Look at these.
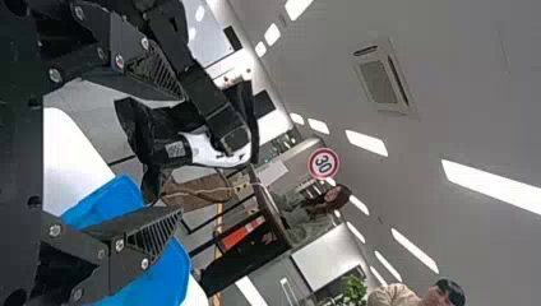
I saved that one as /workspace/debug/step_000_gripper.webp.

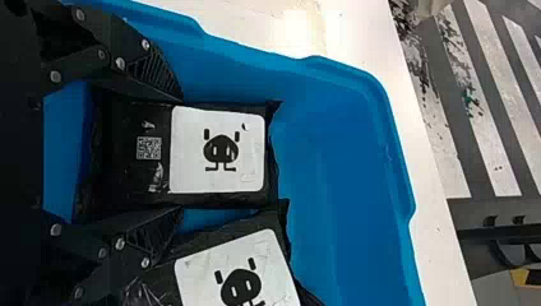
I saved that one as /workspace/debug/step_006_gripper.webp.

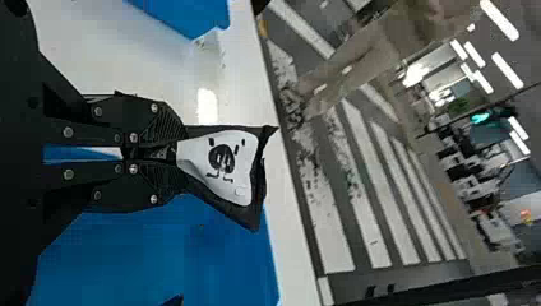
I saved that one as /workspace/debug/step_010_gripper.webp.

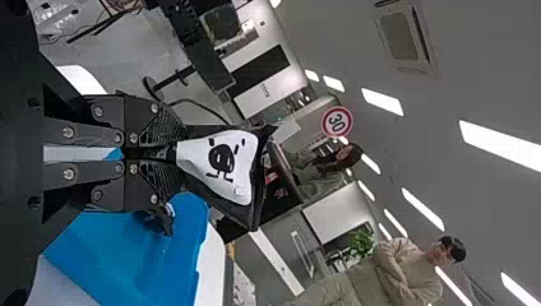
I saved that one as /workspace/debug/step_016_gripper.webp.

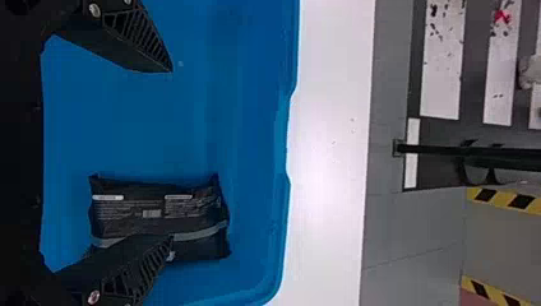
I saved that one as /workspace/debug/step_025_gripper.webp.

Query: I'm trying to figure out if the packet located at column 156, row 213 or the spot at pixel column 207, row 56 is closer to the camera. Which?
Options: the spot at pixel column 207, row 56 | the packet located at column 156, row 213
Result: the packet located at column 156, row 213
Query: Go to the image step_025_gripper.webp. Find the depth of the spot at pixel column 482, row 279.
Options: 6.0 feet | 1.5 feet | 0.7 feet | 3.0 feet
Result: 6.0 feet
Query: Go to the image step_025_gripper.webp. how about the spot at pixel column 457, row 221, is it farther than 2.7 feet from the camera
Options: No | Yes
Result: Yes
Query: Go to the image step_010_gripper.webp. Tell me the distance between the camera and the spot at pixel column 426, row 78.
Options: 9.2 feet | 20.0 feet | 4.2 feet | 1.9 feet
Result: 20.0 feet
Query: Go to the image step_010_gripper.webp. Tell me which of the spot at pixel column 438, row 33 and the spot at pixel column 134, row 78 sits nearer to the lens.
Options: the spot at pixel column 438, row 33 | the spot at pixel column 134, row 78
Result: the spot at pixel column 134, row 78
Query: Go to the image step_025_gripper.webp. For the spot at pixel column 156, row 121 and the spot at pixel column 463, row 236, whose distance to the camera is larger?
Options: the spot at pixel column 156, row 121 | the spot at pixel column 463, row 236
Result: the spot at pixel column 463, row 236
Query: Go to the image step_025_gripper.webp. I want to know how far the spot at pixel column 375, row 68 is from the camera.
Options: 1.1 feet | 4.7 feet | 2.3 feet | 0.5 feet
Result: 4.7 feet
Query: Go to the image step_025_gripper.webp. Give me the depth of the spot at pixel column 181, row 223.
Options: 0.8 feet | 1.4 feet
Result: 0.8 feet
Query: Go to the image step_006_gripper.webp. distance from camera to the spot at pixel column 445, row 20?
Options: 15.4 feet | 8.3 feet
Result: 8.3 feet
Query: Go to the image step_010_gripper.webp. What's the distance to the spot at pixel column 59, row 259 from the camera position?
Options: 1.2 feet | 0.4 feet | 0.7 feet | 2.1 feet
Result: 0.7 feet
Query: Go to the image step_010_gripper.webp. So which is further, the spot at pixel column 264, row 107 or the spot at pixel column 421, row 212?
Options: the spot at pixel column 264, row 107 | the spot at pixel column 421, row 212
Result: the spot at pixel column 421, row 212
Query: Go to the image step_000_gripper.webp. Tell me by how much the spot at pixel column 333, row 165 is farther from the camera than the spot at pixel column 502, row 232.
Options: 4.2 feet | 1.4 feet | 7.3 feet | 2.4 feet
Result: 4.2 feet
